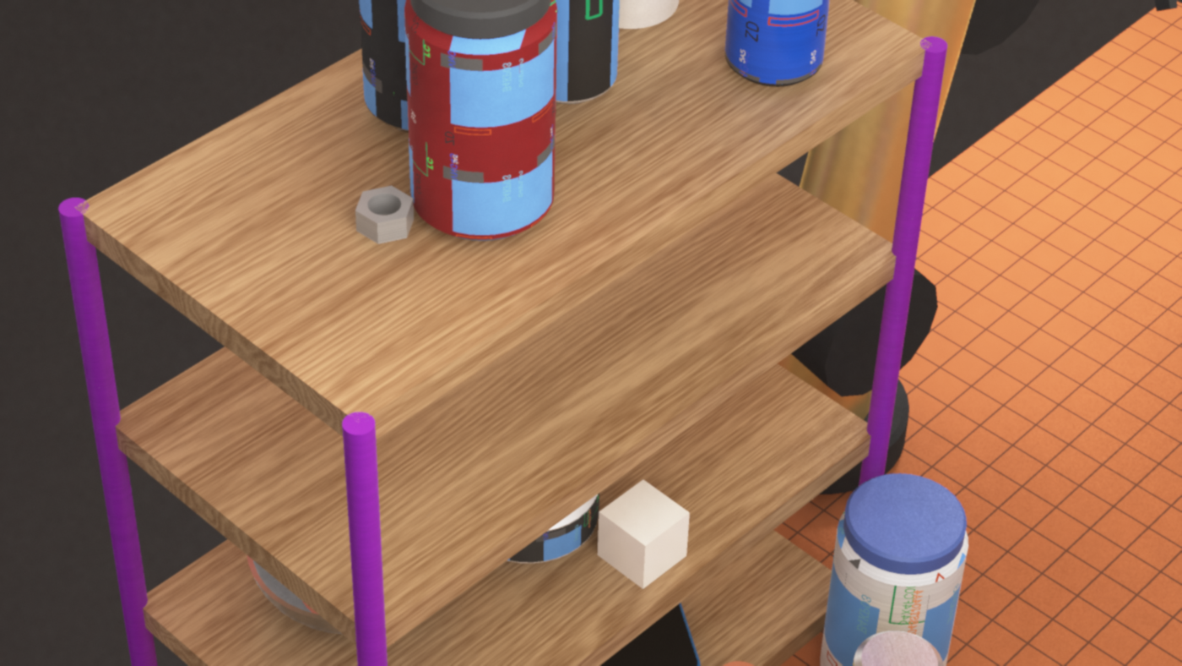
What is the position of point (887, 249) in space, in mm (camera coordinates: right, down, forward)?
(174, -49, 1457)

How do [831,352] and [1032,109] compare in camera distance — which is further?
[1032,109]

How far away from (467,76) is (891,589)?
1.688 ft

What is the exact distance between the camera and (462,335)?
3.858 ft

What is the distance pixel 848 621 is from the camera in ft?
5.098

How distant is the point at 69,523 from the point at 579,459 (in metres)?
1.384

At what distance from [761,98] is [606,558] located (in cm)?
31.0

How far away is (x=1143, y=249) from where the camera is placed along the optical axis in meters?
1.946

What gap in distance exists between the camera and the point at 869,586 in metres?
1.520

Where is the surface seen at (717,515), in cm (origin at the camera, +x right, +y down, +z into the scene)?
(7.6, 11.0, 150.0)

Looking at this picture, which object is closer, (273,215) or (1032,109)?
(273,215)

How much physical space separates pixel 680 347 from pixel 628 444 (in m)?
0.082

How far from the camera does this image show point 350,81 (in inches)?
51.93

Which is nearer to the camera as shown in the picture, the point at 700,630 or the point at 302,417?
the point at 302,417

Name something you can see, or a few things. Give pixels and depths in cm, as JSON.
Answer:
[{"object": "nut", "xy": [388, 206], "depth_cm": 123.6}, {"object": "jar", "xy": [895, 565], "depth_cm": 150.4}]

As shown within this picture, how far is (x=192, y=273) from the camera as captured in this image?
1204 millimetres

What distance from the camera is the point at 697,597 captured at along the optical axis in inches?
64.89

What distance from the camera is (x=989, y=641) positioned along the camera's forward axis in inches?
64.91
